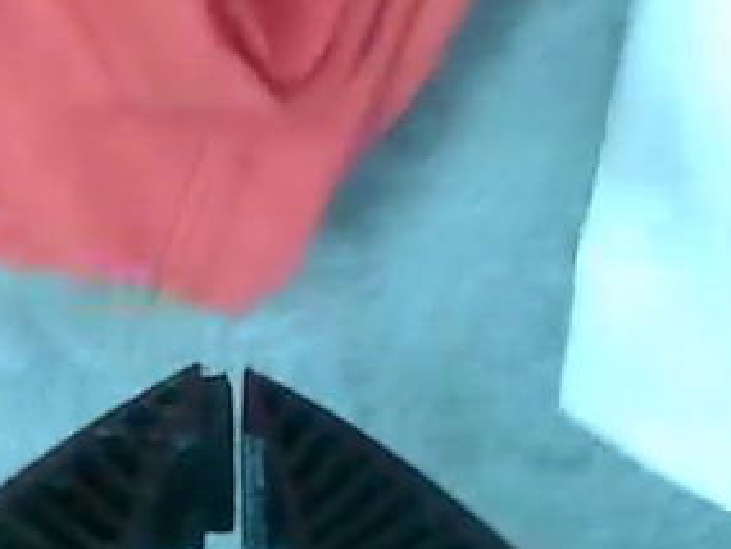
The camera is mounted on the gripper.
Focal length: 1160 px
Input: How much is the distance from the point at [319, 19] to the point at [639, 542]? In centimeters, please.
Output: 11.8
Input: In three-dimensional space, how far apart are the point at [50, 406] and the point at [524, 547]? In centimeters, please.
Output: 9.2
Input: I want the one farther from the camera, the point at [706, 170] or the point at [639, 542].
Output: point at [639, 542]
Input: What is the distance between the camera and the point at [524, 547]? In centimeters, please.
Output: 22.2
Input: What is the distance between the point at [706, 91] and the point at [219, 329], measured point to point? In centimeters, please.
Output: 8.9
Input: What's the z-distance of the point at [219, 329] from the camera? In centimeters, please.
Output: 19.7
Input: From the camera, how far is the point at [319, 19]? In centimeters, please.
Output: 15.9
